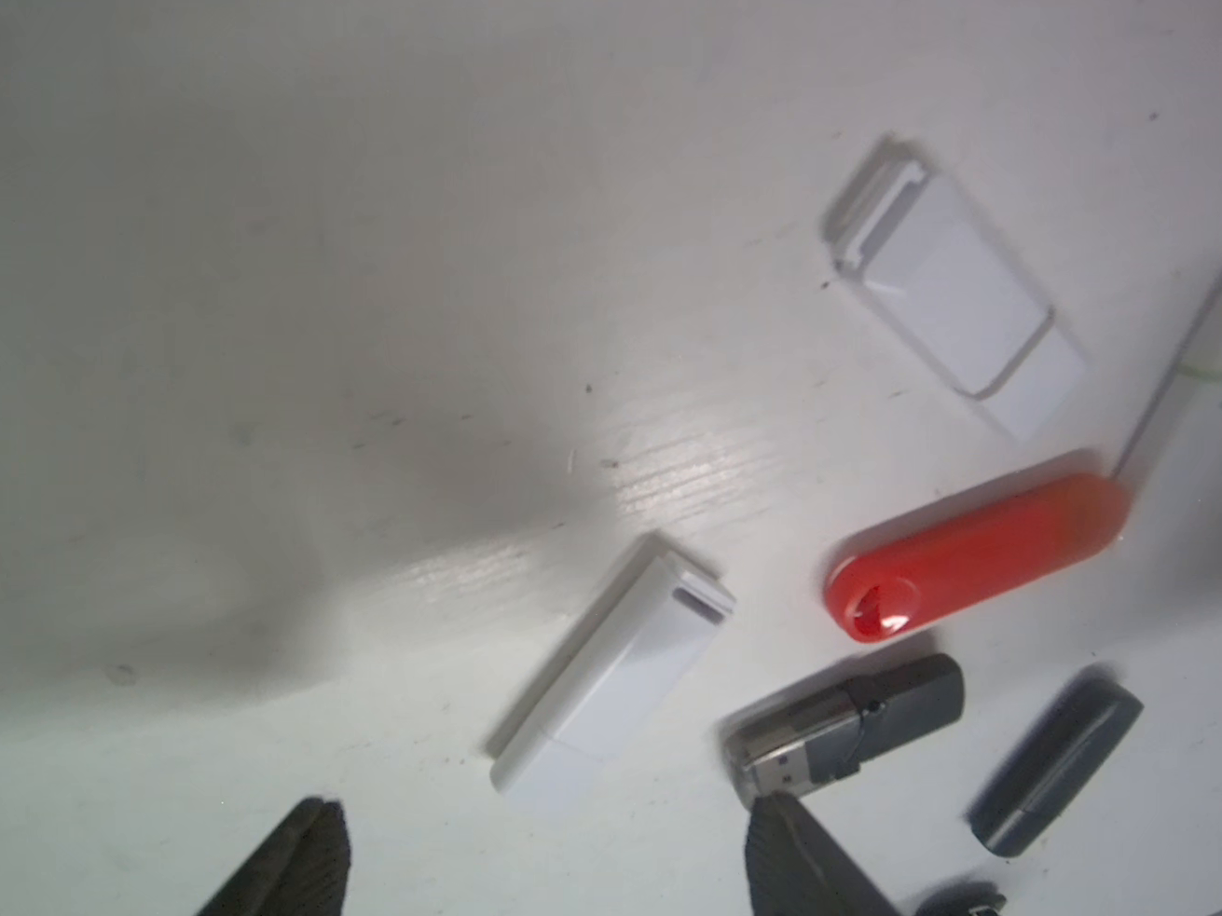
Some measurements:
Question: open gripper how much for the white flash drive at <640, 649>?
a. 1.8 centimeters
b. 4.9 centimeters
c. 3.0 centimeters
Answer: a

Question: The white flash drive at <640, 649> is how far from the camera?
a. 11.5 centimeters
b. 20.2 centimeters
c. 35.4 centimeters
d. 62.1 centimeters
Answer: a

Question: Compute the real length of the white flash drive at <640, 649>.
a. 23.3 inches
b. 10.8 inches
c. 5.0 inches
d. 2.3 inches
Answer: d

